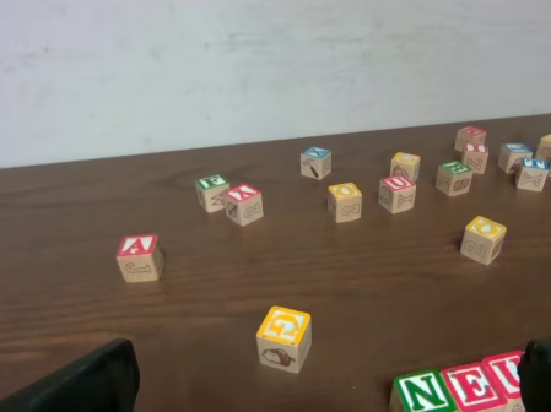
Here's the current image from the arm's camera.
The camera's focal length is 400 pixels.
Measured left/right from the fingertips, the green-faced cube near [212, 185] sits 0.12 metres left.
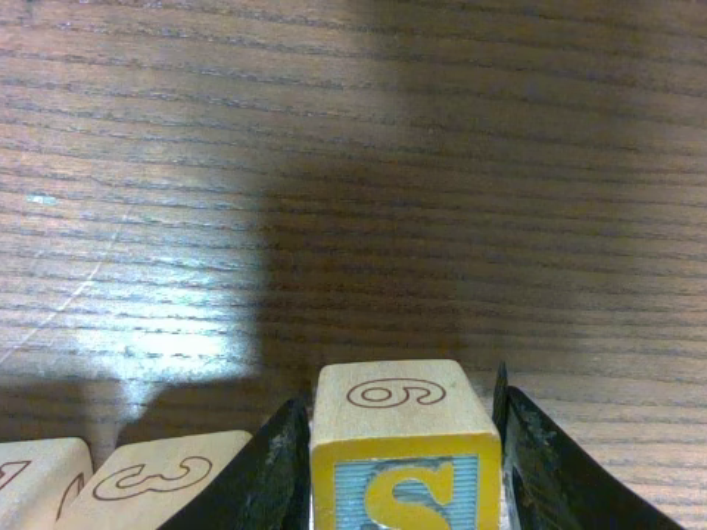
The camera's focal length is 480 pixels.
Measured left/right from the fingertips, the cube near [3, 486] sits 0.07 metres left.
